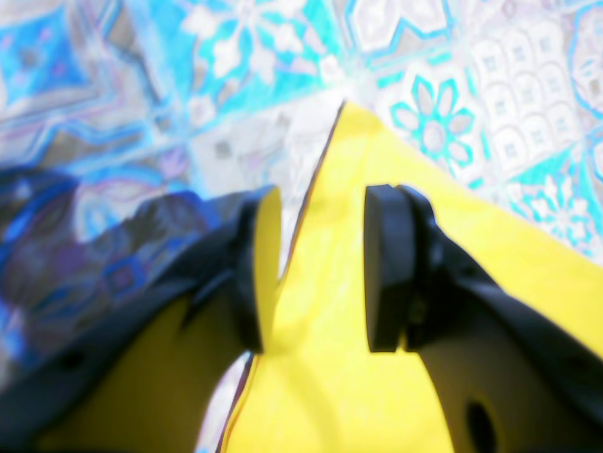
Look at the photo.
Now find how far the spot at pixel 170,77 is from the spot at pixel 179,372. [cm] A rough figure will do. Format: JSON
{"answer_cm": 14}
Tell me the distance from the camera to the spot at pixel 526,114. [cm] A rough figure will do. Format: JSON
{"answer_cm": 26}
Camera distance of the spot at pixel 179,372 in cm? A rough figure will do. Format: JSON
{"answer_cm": 8}
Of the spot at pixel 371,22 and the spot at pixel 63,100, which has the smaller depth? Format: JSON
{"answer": "spot at pixel 63,100"}
